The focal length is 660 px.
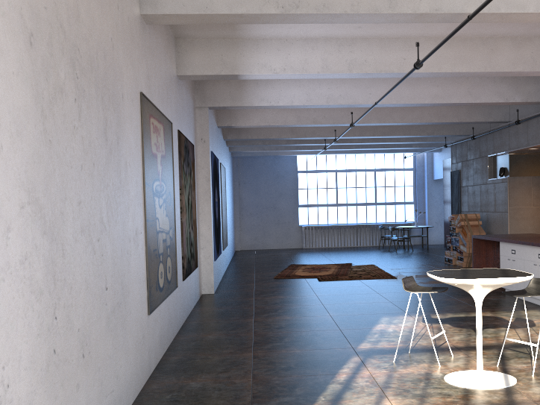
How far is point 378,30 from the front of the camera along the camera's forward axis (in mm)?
9129

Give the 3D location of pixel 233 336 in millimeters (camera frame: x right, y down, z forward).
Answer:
(-452, 1654, 8110)

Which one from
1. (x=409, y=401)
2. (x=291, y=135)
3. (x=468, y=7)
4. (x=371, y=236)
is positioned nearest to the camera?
(x=409, y=401)

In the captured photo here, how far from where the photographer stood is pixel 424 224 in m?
25.5

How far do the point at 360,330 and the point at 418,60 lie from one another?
3.46m

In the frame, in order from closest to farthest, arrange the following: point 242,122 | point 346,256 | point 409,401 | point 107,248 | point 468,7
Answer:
point 107,248
point 409,401
point 468,7
point 242,122
point 346,256

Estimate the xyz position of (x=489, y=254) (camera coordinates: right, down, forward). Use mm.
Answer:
(4125, 978, 12157)

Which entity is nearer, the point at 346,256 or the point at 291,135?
the point at 291,135

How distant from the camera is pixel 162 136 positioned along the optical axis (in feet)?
25.4

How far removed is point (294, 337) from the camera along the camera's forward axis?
7.91 metres

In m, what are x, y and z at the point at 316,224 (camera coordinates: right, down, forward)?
(1.81, 0.84, 25.58)

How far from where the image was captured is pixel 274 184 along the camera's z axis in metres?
25.4

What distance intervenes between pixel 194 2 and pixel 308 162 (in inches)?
756

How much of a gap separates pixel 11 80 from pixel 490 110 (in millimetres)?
13956

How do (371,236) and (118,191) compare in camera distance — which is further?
(371,236)

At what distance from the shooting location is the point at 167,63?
333 inches

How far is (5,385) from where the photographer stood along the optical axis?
9.13 ft

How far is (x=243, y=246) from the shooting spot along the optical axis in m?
25.4

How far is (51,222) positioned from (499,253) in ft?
33.7

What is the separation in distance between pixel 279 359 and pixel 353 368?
0.89 meters

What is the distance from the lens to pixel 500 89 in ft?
40.8

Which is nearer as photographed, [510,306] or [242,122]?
[510,306]

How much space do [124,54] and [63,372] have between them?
9.74 feet
